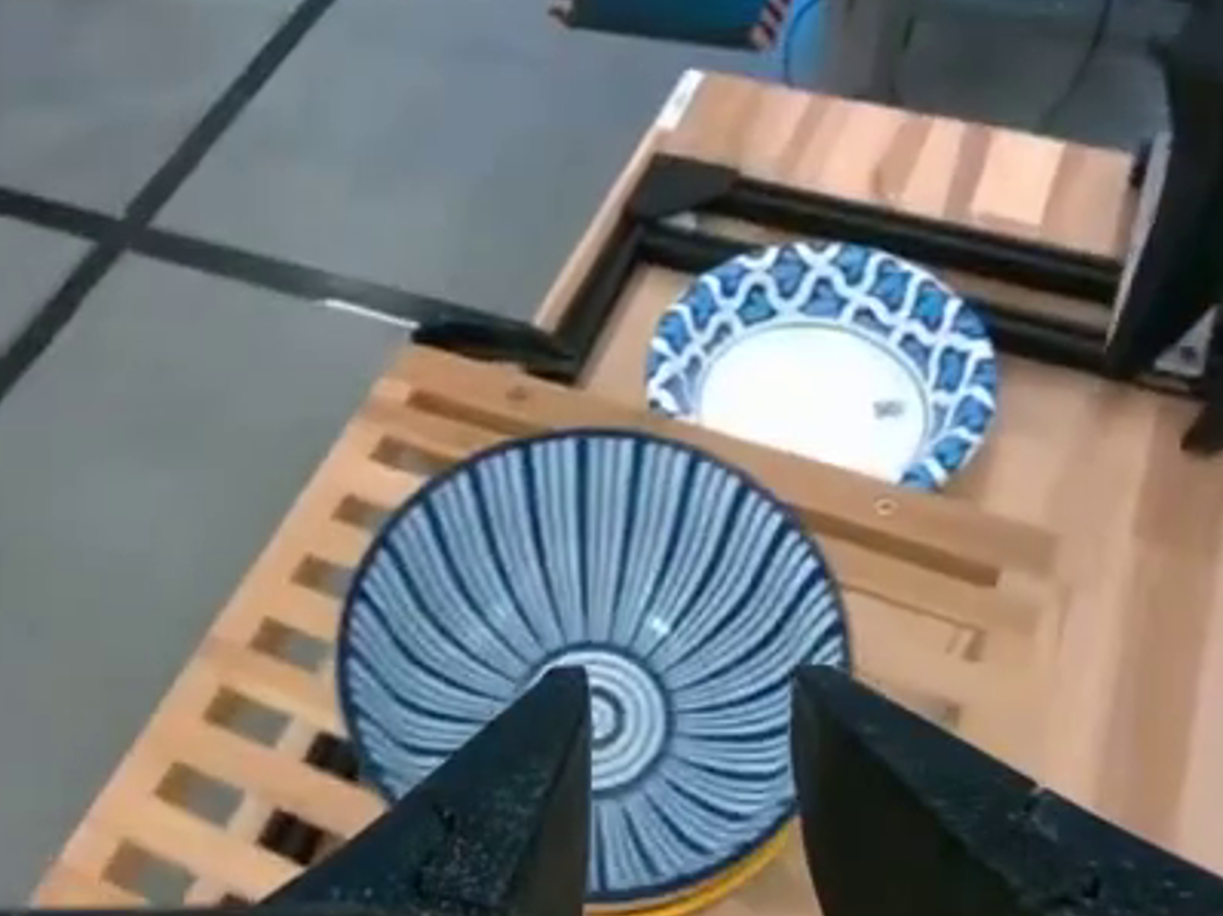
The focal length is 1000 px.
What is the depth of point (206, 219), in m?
2.001
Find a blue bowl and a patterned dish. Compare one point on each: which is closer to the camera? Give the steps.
Blue bowl: pixel (596, 549), depth ≈ 26.9 cm
Patterned dish: pixel (819, 356), depth ≈ 59.2 cm
Compare the depths: 26.9 < 59.2
Closer: blue bowl
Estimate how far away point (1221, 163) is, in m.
0.229
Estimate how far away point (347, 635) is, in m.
0.235
